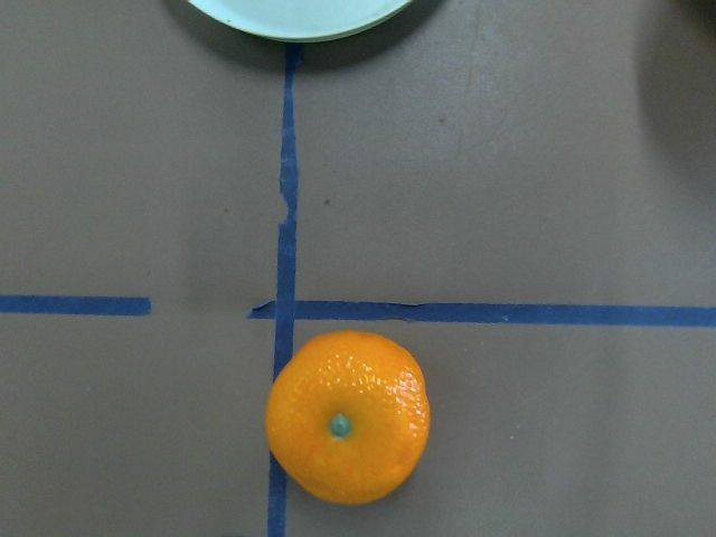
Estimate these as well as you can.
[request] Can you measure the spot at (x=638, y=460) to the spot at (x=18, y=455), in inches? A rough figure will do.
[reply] Roughly 13 inches
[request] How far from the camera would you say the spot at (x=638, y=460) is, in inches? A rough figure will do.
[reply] Roughly 10 inches
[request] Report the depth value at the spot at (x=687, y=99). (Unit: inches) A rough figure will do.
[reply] Roughly 11 inches
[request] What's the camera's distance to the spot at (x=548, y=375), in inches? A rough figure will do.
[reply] Roughly 10 inches
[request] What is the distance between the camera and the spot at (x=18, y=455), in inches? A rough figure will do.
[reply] Roughly 11 inches
